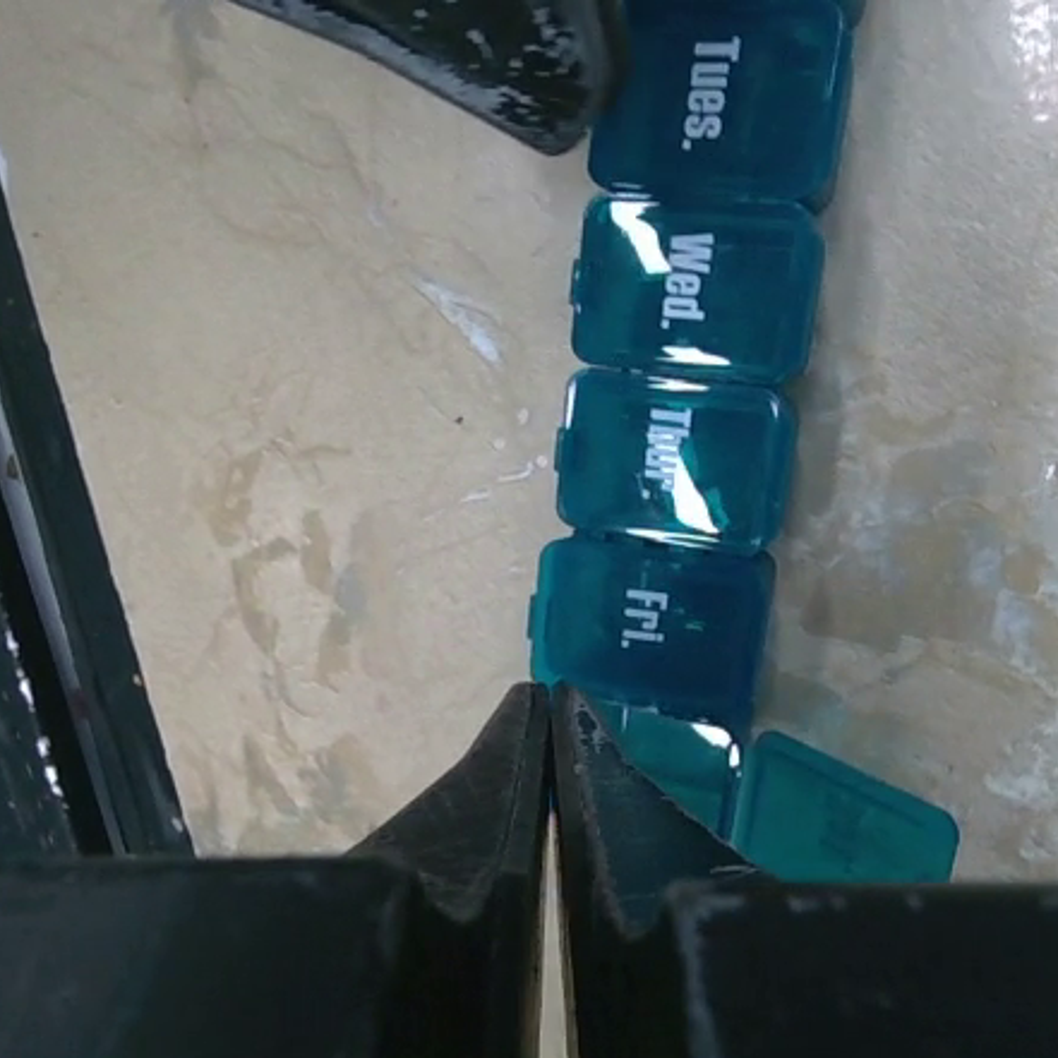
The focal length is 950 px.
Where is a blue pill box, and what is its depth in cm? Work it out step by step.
Position in the image: (701, 293)
Edge pixels: (574, 272), (817, 300)
Size in the image = √((817 − 574)² + (300 − 272)²) = 245 px
Actual size ≈ 4.0 cm
Depth = focal length × actual size / size in the image = 950 × 4.0 / 245 = 15.5 cm
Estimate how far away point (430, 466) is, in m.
0.20
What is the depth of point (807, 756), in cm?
15.7
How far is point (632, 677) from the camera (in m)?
0.17
